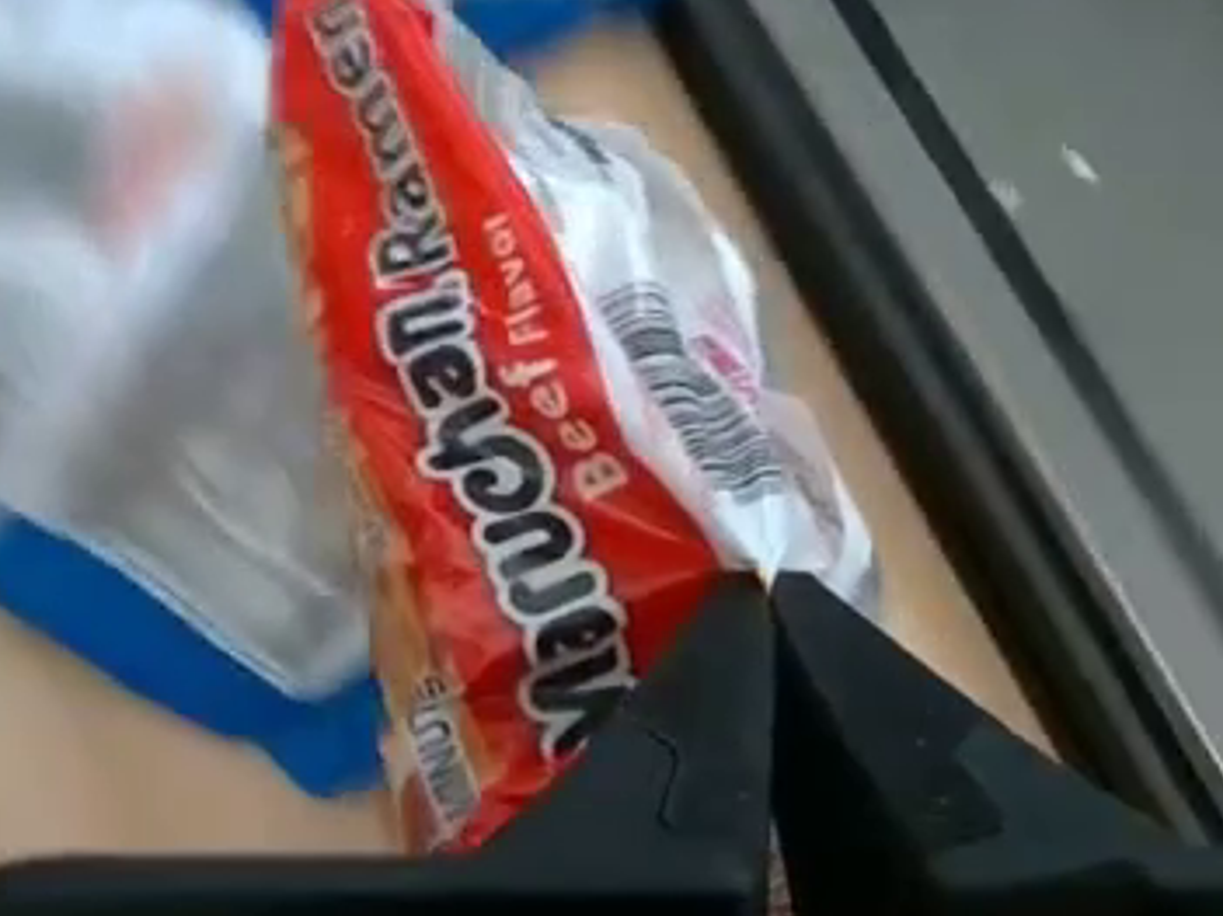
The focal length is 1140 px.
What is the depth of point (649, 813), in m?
0.062
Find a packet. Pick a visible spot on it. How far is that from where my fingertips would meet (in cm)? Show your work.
Where the fingertips would meet: pixel (776, 612), depth ≈ 10.9 cm
Packet: pixel (29, 374), depth ≈ 15.8 cm
Ahead = object depth − fingertip depth = 15.8 − 10.9 = 4.9 cm
Right of the fingertips ≈ -10.0 cm
Down from the fingertips ≈ -2.5 cm
Total distance = √(ahead² + right² + down²) = √(4.9² + (-10.0)² + (-2.5)²) = 11.4 cm
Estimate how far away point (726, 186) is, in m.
0.274
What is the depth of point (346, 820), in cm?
18.8
